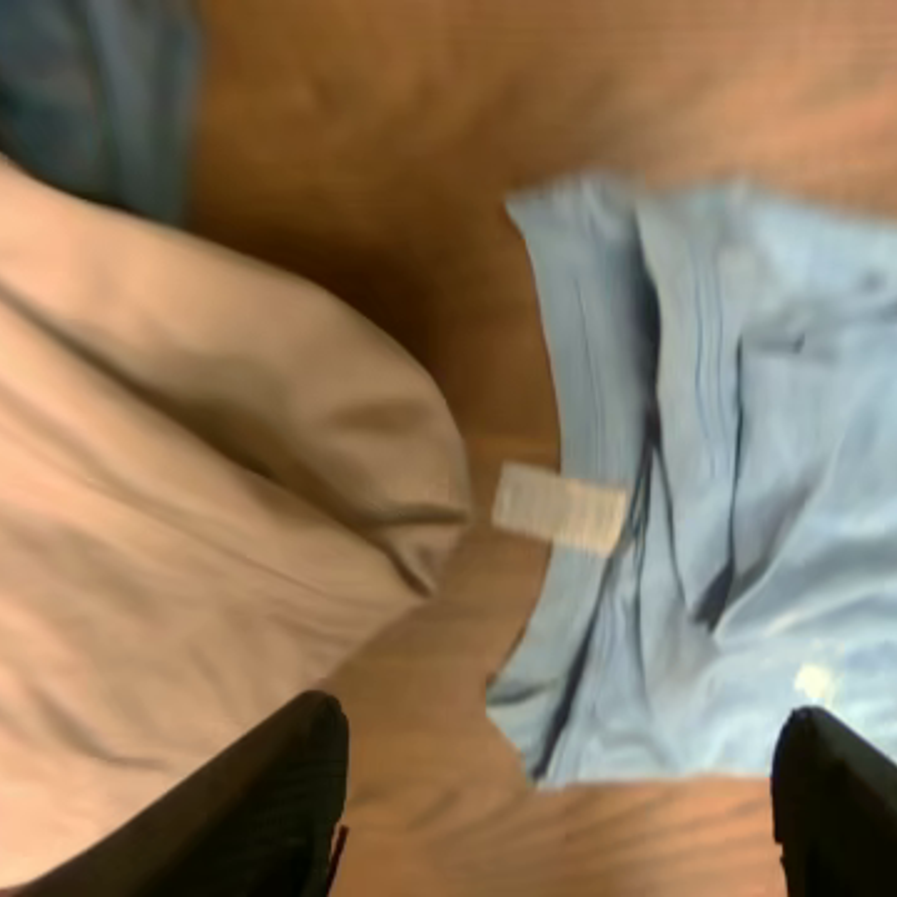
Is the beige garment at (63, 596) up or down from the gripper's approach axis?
Down
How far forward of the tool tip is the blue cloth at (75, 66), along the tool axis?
0.189m
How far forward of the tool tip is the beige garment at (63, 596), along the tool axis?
0.104m
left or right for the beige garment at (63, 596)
Left
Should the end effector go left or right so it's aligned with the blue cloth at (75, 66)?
Left
